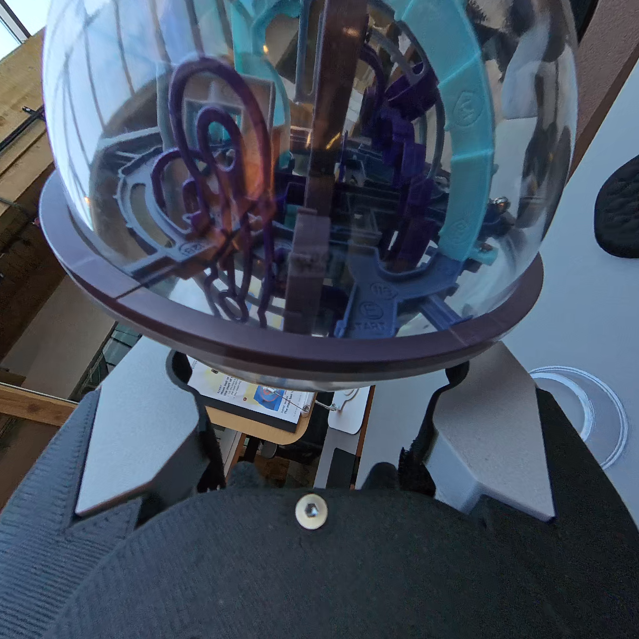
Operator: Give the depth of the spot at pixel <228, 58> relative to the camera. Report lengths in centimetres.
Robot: 6.3 cm
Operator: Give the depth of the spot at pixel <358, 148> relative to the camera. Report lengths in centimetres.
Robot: 7.0 cm
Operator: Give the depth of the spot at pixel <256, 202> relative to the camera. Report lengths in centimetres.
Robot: 6.8 cm
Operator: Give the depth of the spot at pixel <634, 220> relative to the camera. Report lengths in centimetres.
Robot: 27.2 cm
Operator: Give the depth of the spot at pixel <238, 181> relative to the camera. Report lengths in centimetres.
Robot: 6.8 cm
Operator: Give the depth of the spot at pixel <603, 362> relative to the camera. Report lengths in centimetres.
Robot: 26.5 cm
